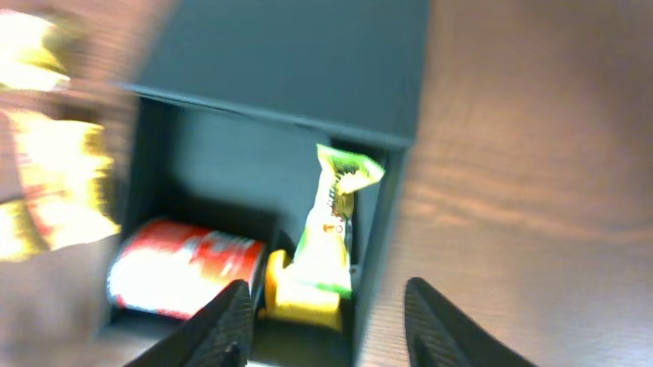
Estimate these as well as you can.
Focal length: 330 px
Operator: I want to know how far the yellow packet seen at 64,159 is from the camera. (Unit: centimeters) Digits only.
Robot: 28
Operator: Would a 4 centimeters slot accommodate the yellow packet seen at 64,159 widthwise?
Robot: No.
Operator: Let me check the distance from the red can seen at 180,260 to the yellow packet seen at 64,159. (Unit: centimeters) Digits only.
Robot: 14
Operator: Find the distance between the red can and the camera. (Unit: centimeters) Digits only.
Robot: 25
